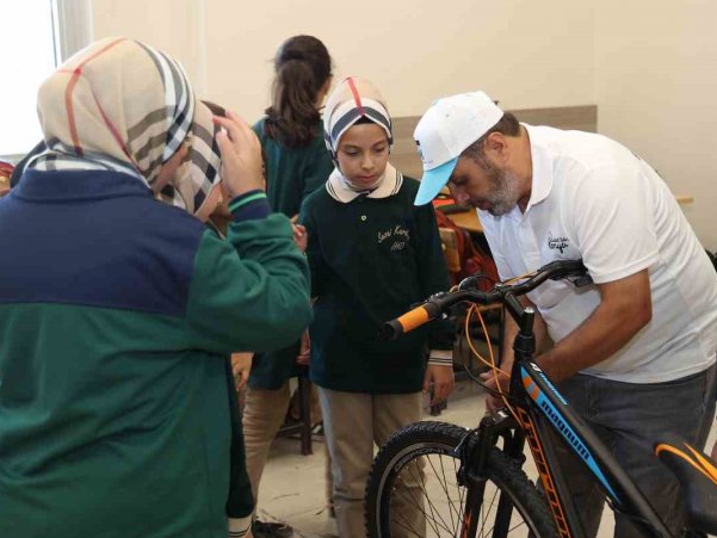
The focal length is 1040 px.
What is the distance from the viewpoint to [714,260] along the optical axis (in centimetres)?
516

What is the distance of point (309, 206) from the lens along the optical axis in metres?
2.59

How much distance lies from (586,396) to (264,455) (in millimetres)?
1164

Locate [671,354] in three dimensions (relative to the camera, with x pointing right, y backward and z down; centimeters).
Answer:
(61, -200, 17)

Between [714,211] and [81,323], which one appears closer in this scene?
[81,323]

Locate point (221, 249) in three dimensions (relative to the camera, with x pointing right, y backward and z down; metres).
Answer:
(-0.17, -1.32, -0.02)

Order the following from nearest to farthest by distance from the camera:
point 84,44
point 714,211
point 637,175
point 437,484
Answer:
point 637,175
point 437,484
point 84,44
point 714,211

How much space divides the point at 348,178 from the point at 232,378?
107 centimetres

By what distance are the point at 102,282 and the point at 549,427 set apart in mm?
953

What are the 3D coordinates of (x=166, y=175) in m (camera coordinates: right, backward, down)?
(-0.26, -1.41, -0.13)

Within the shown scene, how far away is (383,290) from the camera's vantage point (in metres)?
2.53

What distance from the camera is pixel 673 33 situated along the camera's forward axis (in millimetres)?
5719

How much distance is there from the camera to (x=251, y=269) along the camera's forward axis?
4.48 ft

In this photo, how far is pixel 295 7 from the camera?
4890 mm

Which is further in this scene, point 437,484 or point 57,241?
point 437,484

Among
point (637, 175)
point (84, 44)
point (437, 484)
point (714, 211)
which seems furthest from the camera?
point (714, 211)

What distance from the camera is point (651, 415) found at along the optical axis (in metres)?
2.00

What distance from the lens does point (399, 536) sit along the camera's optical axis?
2.42 metres

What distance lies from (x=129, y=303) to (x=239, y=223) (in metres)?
0.21

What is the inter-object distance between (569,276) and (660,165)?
4.27m

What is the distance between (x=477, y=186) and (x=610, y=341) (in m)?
0.39

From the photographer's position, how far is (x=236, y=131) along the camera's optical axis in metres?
1.46

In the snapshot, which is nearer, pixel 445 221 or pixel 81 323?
pixel 81 323
